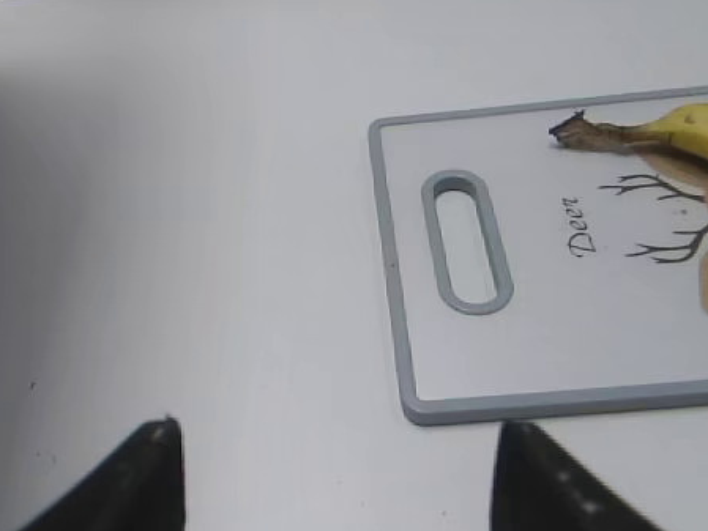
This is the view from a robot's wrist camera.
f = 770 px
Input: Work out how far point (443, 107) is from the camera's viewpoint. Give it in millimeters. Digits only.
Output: 534
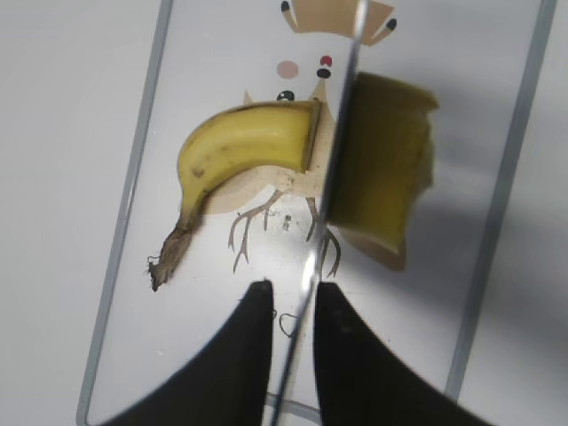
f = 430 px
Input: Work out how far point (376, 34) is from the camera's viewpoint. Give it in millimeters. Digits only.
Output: 248
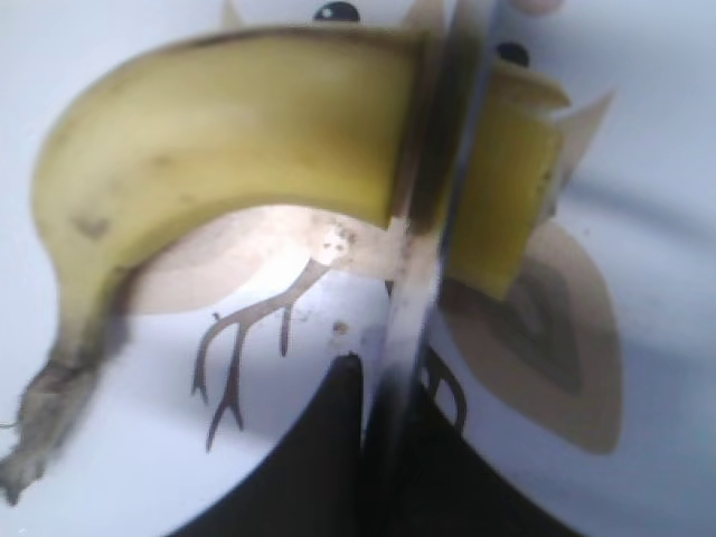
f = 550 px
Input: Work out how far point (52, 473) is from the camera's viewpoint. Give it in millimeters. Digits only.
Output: 144
